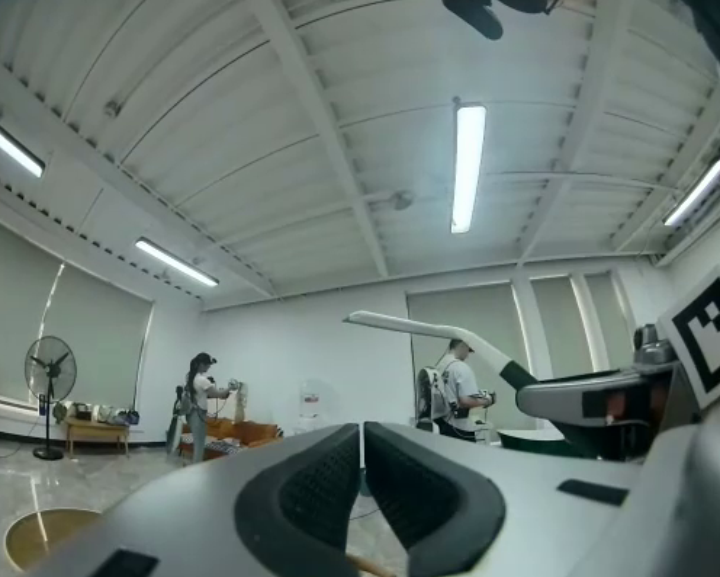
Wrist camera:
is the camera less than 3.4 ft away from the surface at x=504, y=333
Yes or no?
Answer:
No.
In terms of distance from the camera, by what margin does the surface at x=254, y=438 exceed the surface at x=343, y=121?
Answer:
3.3 ft.
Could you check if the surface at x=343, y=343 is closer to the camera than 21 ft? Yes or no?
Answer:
Yes.
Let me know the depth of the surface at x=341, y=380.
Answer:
8.8 ft.
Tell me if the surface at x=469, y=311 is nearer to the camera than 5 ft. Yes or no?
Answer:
No.
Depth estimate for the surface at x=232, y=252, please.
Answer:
8.5 ft.
